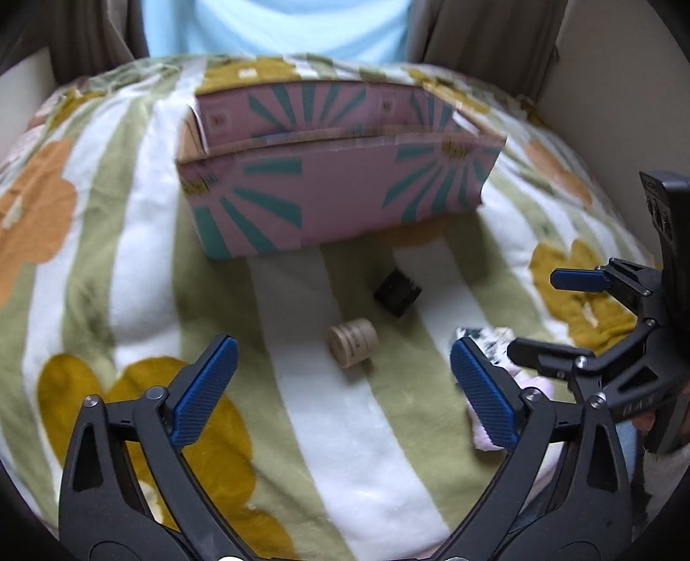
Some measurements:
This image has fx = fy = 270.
Question: Check: the small tan roll located at (352, 342) nearer than 12 centimeters to camera? (yes/no)
Answer: No

Question: distance camera the spot at pixel (493, 383)
Use cm. Tell me briefly.
Answer: Looks like 7.4 centimeters.

Question: Is the striped flower blanket located at (142, 242) less than 41 centimeters away from where the picture was taken? (yes/no)
Answer: Yes

Question: How far into the scene is the spot at pixel (143, 241), counting from the camera (cm)? Tell me briefly.
Answer: Looks like 20.5 centimeters.

Question: What is the distance between the camera and the spot at pixel (151, 410) (cm)? Tell me briefly.
Answer: Roughly 5.6 centimeters.

Question: Give me the depth of the spot at pixel (334, 234). Use cm. Answer in a sentence.
Answer: Its depth is about 24.1 centimeters.

Question: Estimate the camera's range to the spot at pixel (421, 348). Use cm. Tell me briefly.
Answer: Estimated at 22.1 centimeters.

